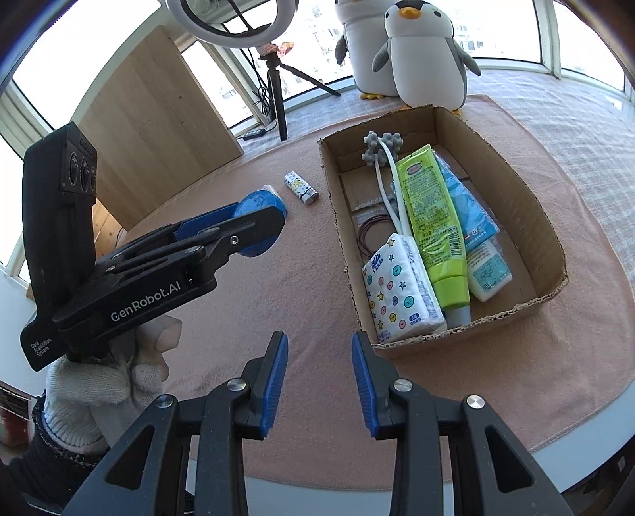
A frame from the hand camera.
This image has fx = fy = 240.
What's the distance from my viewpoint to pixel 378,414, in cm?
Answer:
Approx. 6.8 centimeters
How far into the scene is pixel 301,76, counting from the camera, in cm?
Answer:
Approx. 39.9 centimeters
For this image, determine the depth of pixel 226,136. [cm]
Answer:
Approx. 45.8 centimeters
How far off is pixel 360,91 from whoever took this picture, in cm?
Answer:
Approx. 42.4 centimeters
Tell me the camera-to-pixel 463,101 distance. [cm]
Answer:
Approx. 27.2 centimeters
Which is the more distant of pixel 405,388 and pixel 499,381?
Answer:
Pixel 499,381
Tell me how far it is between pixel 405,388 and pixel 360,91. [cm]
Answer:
Approx. 57.1 centimeters
